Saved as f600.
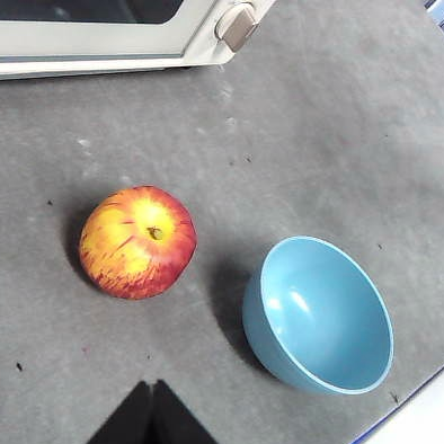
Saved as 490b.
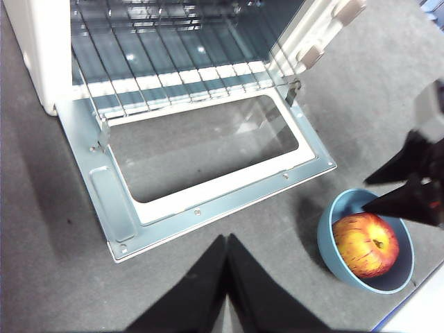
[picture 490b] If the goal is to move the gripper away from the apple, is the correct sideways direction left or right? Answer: Left.
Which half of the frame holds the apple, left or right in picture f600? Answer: Left.
